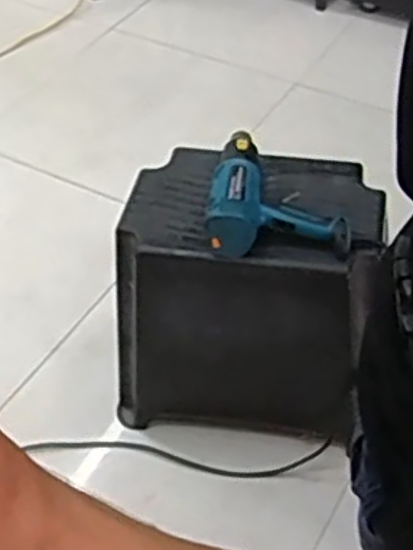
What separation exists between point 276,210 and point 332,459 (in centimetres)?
44.7

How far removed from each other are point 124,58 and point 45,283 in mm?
810

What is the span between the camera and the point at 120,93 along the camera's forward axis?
2169 millimetres

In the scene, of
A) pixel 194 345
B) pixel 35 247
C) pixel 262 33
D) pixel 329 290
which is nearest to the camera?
pixel 329 290

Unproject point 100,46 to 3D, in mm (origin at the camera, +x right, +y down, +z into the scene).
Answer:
(-296, -635, 2308)

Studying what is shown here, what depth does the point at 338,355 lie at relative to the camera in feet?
4.196

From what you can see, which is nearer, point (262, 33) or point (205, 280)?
point (205, 280)

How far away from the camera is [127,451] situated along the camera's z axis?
1.454m

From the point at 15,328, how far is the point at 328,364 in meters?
0.660

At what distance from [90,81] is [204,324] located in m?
1.136

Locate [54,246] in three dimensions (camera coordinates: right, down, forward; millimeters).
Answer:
(-324, -63, 1814)

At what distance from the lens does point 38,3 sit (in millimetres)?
2447

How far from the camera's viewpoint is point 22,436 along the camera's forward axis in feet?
4.822

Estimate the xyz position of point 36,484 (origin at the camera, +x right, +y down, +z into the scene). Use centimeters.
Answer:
(-3.9, 4.9, 20.4)

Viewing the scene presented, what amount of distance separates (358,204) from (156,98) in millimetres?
1048

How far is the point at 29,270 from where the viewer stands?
176.7cm

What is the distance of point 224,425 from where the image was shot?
1425 millimetres

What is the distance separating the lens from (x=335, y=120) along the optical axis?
1.970 metres

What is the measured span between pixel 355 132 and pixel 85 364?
2.741 ft

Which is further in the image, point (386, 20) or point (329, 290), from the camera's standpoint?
point (386, 20)

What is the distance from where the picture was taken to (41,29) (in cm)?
236.2

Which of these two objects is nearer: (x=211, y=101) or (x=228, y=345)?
(x=228, y=345)

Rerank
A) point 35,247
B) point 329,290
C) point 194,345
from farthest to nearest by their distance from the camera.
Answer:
point 35,247 > point 194,345 > point 329,290
